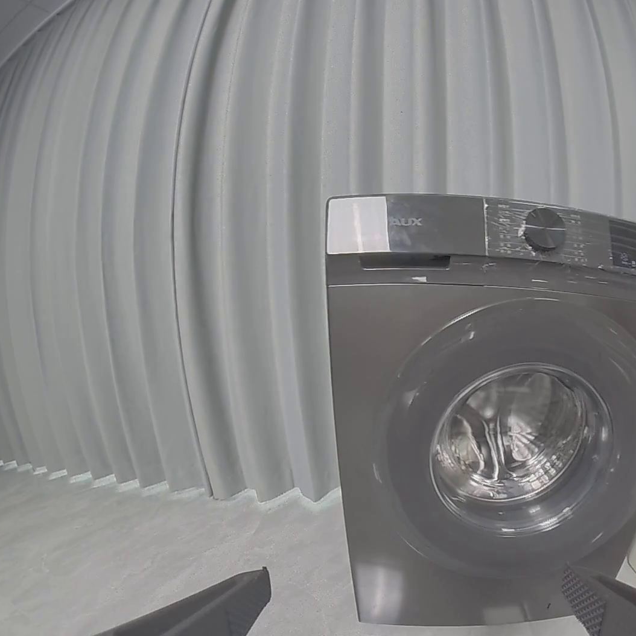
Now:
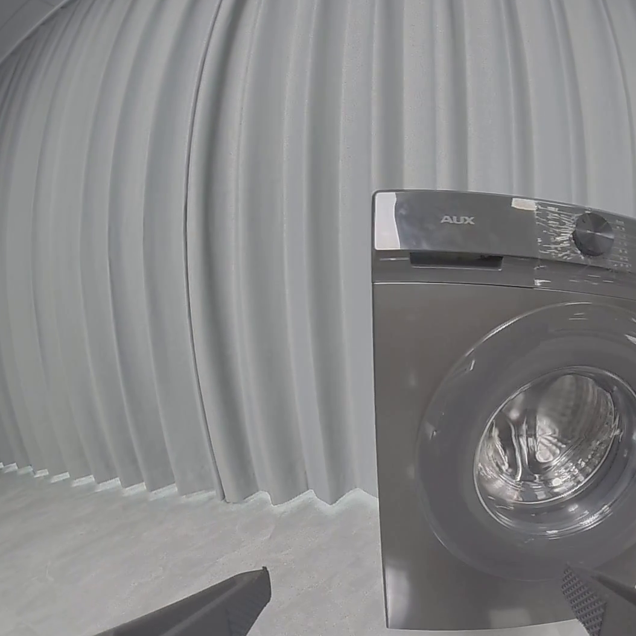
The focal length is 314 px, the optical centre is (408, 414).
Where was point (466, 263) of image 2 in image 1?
[416, 264]
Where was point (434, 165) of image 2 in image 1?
[412, 167]
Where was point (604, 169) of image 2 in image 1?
[586, 166]
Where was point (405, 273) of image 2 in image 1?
[357, 275]
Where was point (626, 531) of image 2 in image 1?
[593, 531]
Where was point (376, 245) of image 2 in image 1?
[328, 250]
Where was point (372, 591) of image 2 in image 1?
[347, 586]
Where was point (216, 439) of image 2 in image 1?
[205, 437]
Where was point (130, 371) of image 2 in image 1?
[123, 371]
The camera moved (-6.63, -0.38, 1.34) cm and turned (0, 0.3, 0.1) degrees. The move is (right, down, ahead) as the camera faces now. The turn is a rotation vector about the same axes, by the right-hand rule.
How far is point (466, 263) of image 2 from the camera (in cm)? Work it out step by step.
Match in image 1: (416, 264)
Lens distortion: too large to triangulate
Depth ~ 37.7 cm
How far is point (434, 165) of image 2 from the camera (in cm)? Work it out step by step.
Match in image 1: (412, 167)
Lens distortion: too large to triangulate
Depth ~ 74.7 cm
